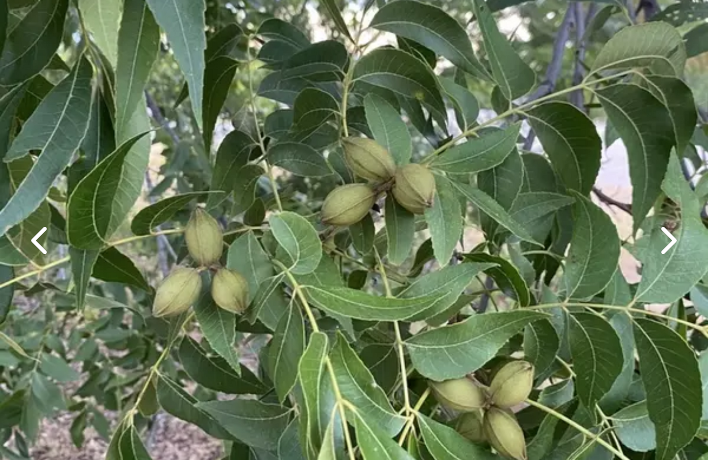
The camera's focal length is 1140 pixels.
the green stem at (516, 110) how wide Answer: 3 millimeters.
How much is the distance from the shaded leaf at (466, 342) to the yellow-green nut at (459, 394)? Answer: 33 millimeters.
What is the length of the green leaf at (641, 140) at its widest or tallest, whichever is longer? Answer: 134 millimeters.
